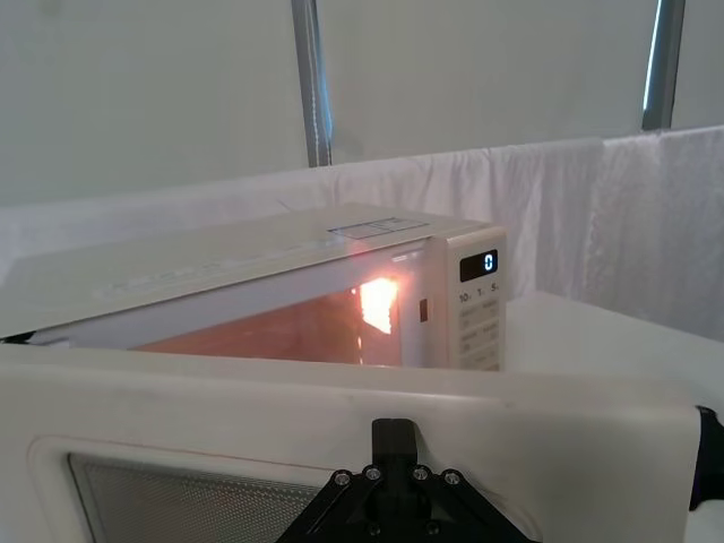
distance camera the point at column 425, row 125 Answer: Around 1120 millimeters
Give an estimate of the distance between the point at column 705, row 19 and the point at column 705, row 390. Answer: Around 1582 millimeters
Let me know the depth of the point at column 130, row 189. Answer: Around 823 millimeters
